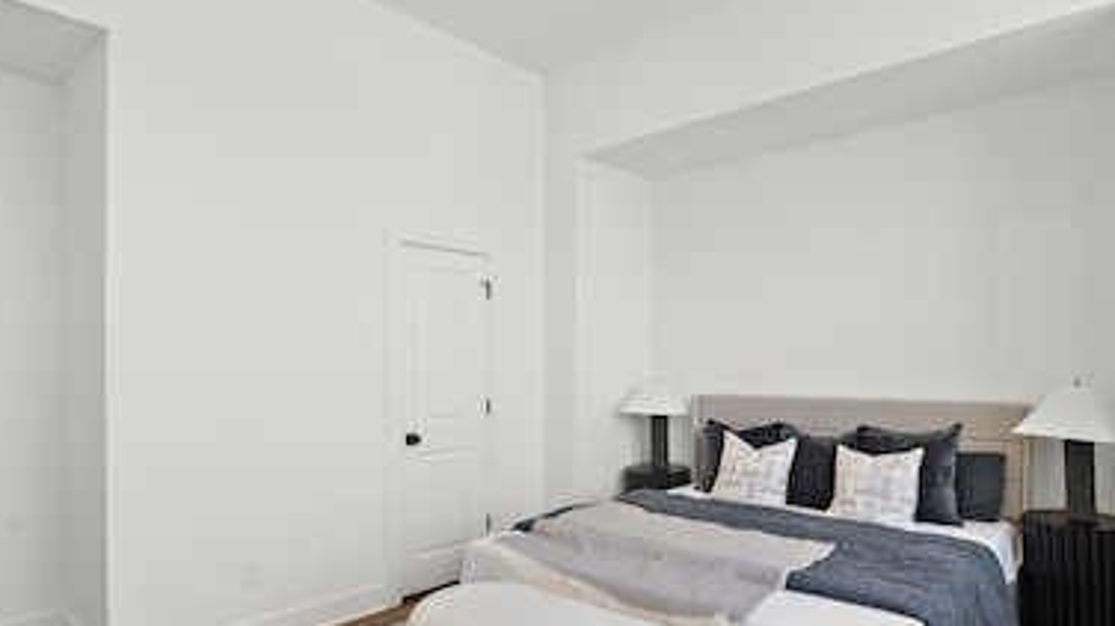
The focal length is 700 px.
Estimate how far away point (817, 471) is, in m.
3.60
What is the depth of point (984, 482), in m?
3.37
